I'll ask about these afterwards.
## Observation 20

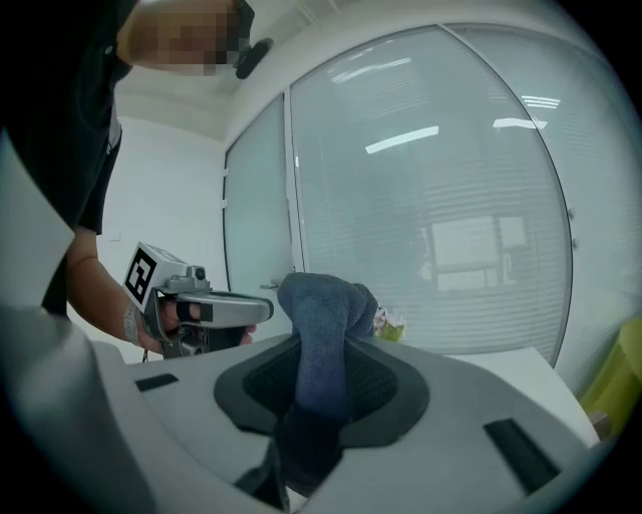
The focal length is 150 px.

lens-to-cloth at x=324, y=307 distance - 9.6 cm
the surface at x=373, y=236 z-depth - 52.7 cm
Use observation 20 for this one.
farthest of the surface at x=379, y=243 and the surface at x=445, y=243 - the surface at x=379, y=243
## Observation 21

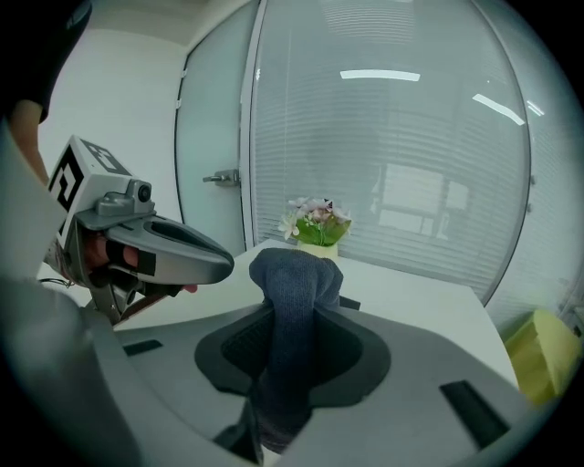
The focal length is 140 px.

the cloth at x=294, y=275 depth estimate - 9.8 cm
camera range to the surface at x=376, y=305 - 25.9 cm
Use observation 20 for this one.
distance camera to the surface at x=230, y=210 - 114.0 cm
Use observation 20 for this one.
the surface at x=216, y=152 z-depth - 114.1 cm
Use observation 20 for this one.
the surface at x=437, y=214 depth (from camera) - 40.0 cm
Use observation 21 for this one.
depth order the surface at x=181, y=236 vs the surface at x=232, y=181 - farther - the surface at x=232, y=181
